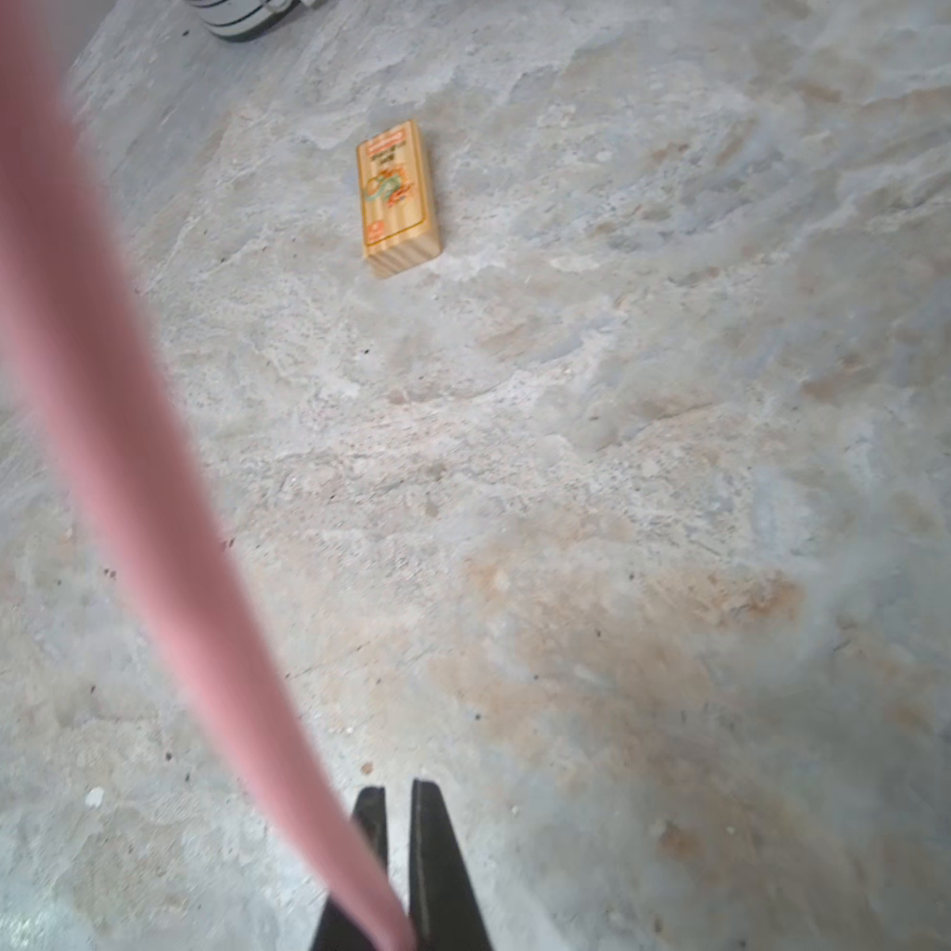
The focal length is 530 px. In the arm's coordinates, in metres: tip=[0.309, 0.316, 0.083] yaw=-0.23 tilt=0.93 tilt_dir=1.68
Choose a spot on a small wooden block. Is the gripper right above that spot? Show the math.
Small wooden block: pixel (398, 209)
Where the gripper would land: (393, 817)
Offset right in the picture ≈ -0.019 m
Offset up in the picture ≈ 0.198 m
Picture right, in the arm's axes = (cos(yaw), sin(yaw)) = (cos(-0.23), sin(-0.23)) = (0.974, -0.228)
Picture up, in the arm's axes = (-sin(yaw), cos(yaw)) = (0.228, 0.974)
Move = offset right × picture right + offset up × picture up = -0.019 × (0.974, -0.228) + 0.198 × (0.228, 0.974) = (0.027, 0.197) m
New position = tip + move = (0.309, 0.316) + (0.027, 0.197) = (0.336, 0.513) m
Length of the move = √(0.027² + 0.197²) = 0.199 m
Lined up (within 0.02 m)? 0.199 ≥ 0.02, so no
